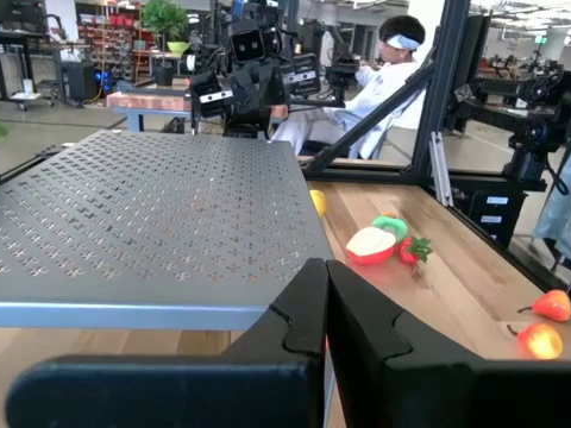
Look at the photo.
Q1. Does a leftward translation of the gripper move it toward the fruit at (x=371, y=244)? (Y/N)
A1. N

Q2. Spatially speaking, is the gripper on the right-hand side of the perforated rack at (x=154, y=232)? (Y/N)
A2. Y

